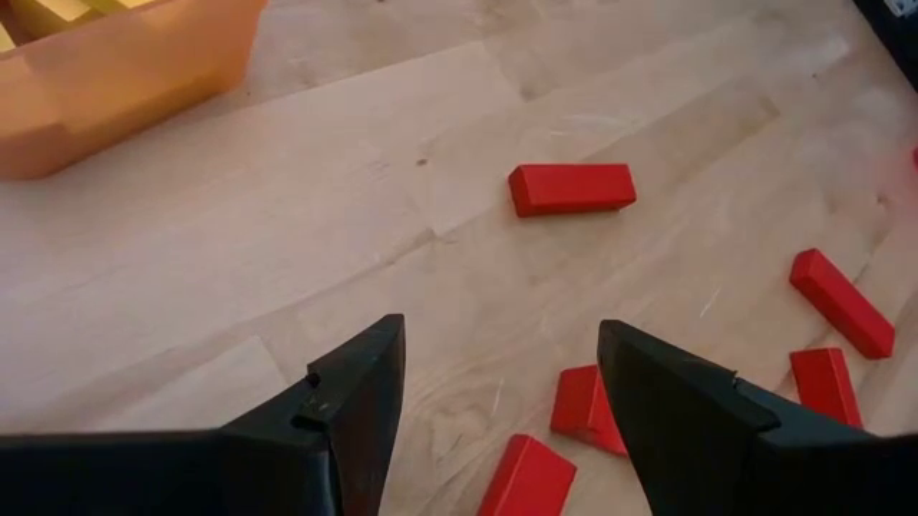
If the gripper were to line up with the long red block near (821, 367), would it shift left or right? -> right
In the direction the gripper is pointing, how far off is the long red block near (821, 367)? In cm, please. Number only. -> 16.2
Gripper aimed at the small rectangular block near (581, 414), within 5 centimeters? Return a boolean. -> false
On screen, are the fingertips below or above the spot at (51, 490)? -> above
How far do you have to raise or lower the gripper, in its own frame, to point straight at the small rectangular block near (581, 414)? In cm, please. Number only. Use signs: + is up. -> -8.2
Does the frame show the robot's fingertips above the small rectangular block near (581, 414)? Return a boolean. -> true
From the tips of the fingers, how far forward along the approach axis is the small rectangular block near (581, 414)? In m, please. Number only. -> 0.079
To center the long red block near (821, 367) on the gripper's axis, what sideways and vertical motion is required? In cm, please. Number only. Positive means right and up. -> (22.2, -11.1)
